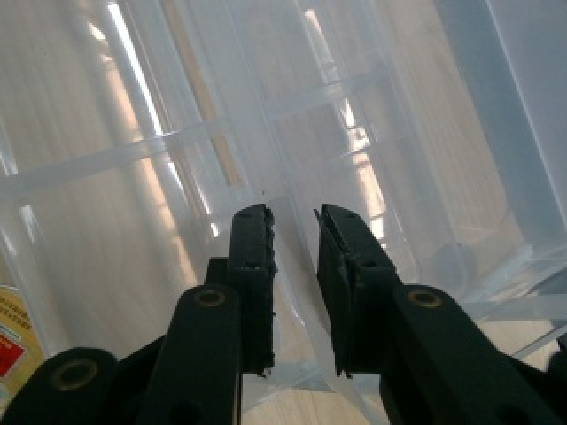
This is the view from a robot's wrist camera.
In this image, which is closer: the point at (45,280) or the point at (392,57)?
point at (45,280)
In this image, which is closer: the point at (128,160) or the point at (6,381)?
point at (6,381)
In this image, which is closer: the point at (211,89) or the point at (387,78)?
point at (211,89)
